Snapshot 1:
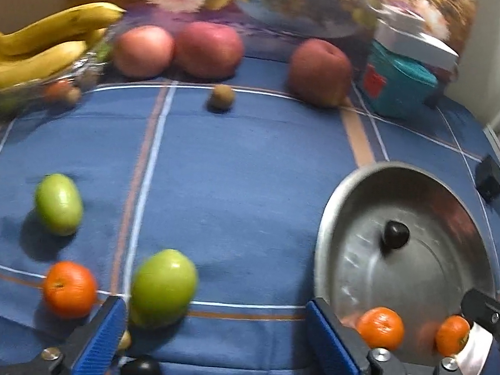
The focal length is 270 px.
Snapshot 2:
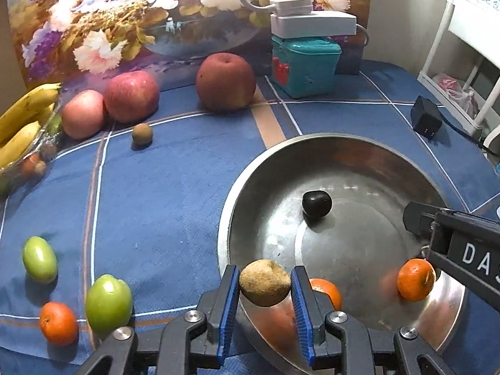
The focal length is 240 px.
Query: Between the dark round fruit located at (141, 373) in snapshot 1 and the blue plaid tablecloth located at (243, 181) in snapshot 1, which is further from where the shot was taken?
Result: the blue plaid tablecloth
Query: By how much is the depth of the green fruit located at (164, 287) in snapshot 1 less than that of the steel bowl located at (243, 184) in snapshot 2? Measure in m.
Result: 0.037 m
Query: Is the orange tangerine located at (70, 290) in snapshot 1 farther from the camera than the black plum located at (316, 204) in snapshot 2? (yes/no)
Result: no
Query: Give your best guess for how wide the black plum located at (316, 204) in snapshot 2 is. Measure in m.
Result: 0.026 m
